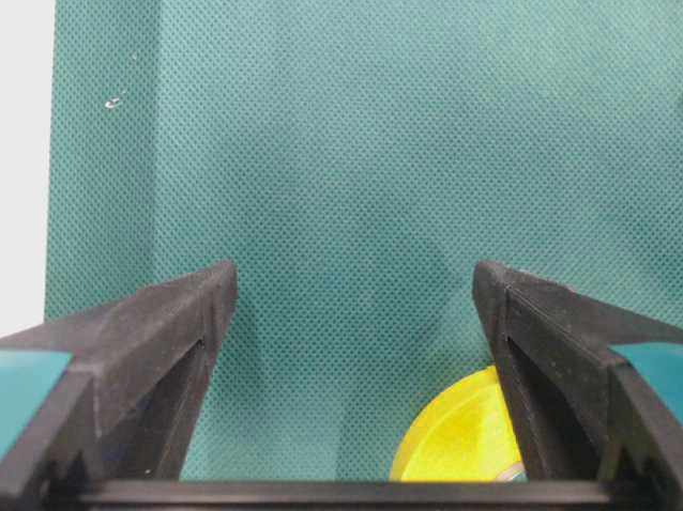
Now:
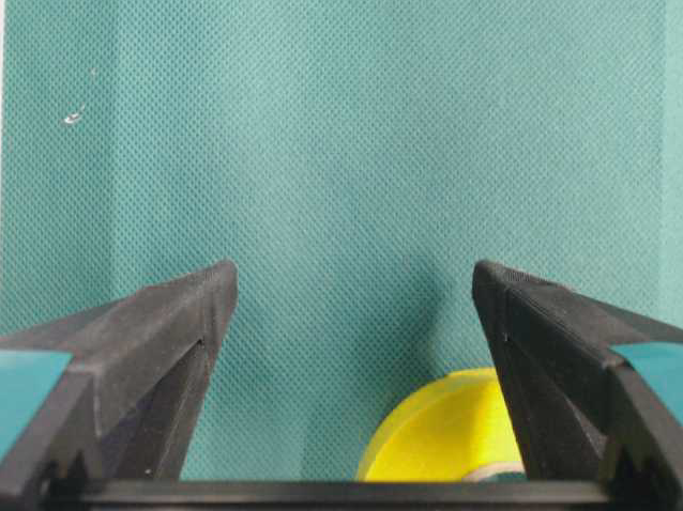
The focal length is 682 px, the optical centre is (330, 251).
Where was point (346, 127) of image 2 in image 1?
[388, 117]
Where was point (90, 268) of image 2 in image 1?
[128, 254]
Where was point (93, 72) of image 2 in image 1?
[134, 56]
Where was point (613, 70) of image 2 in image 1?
[660, 64]
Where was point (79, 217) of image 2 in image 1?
[118, 202]
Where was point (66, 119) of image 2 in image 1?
[107, 103]
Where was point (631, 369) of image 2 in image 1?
on the gripper
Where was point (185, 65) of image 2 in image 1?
[227, 51]
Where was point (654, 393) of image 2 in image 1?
on the gripper
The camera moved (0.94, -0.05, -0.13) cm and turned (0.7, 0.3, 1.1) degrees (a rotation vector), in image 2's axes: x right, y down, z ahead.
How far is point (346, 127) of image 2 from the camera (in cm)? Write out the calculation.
Same point in image 1: (388, 117)
Lens distortion: small
Without the rotation = (388, 117) rotated by (-0.7, -0.3, -1.1) degrees = (382, 125)
Disparity in x = 382 - 346 = 36 px
Pixels from centre = 382 - 330 = 52 px
Depth = (focal length · move right - pixels from centre · move ahead) / disparity = (682 · 0.94 - 52 · (-0.13)) / 36 = (641.08 - (-6.76)) / 36 = 647.84 / 36 = 18.0 cm
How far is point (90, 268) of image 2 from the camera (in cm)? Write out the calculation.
Same point in image 1: (128, 254)
Lens distortion: small
Without the rotation = (128, 254) rotated by (-0.7, -0.3, -1.1) degrees = (124, 266)
Disparity in x = 124 - 90 = 34 px
Pixels from centre = 124 - 330 = -206 px
Depth = (focal length · move right - pixels from centre · move ahead) / disparity = (682 · 0.94 - (-206) · (-0.13)) / 34 = (641.08 - 26.78) / 34 = 614.3 / 34 = 18.1 cm
